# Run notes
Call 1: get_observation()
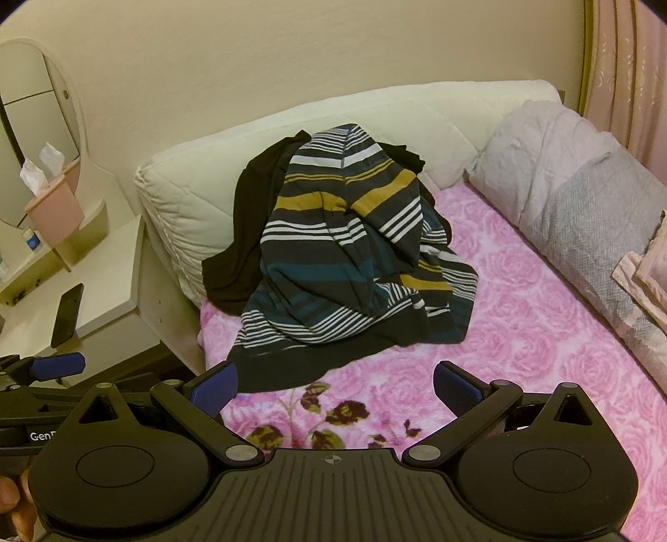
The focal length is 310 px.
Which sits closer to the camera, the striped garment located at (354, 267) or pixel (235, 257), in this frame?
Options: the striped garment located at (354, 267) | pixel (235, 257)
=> the striped garment located at (354, 267)
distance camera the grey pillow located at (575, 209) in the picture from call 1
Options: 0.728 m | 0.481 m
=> 0.481 m
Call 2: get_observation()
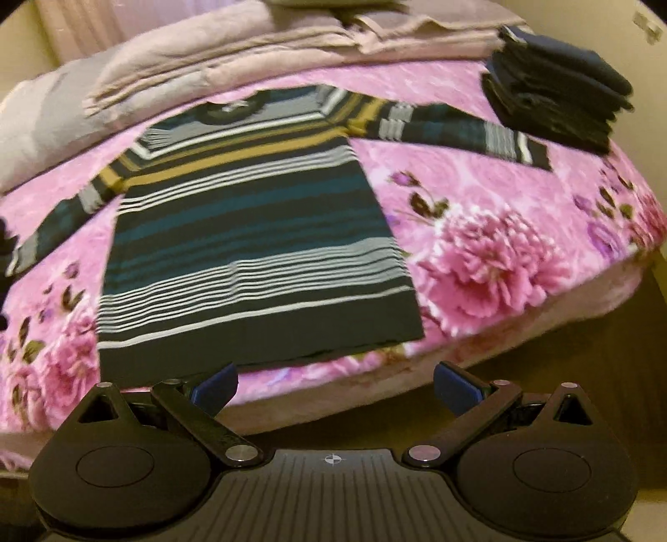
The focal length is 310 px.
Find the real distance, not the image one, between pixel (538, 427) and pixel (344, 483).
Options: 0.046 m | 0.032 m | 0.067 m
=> 0.046 m
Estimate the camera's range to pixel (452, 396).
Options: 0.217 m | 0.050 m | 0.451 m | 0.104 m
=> 0.104 m
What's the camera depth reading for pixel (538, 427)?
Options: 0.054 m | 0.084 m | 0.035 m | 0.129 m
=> 0.054 m
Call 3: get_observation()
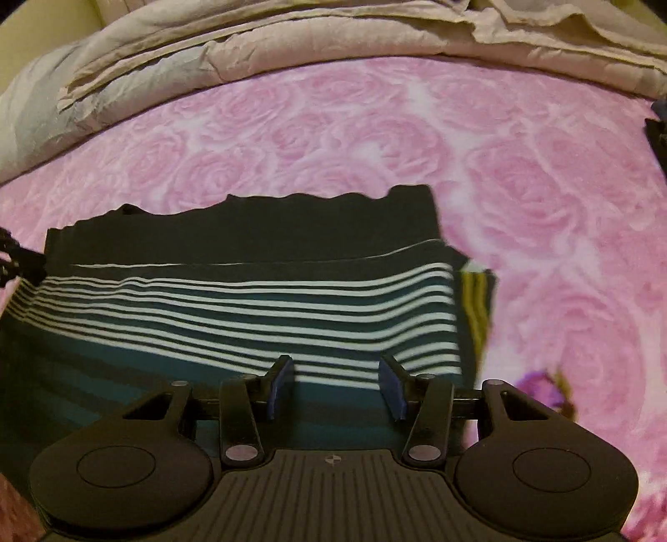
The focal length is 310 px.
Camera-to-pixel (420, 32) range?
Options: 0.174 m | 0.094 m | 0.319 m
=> 0.319 m
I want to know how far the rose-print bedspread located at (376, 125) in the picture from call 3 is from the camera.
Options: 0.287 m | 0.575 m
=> 0.287 m
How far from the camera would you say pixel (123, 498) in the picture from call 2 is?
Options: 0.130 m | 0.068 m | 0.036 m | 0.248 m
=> 0.036 m
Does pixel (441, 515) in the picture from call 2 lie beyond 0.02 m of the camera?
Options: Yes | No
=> Yes
